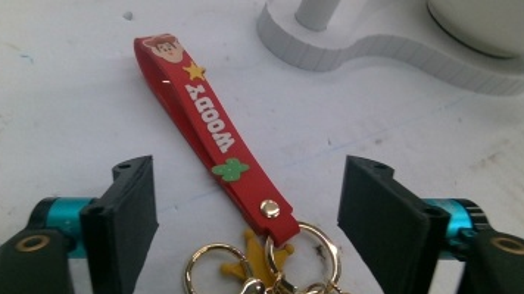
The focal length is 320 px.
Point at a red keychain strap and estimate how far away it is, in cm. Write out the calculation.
Position in the image: (180, 87)
Edge pixels: (149, 37), (285, 240)
Size in the image = sqrt((285 - 149)^2 + (240 - 37)^2) = 244 px
Real size ≈ 10.5 cm
Distance from the camera = focal length * real size / size in the image = 320 * 10.5 / 244 = 13.8 cm
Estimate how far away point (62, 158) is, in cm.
12.4
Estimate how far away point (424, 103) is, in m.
0.195
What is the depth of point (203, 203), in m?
0.128
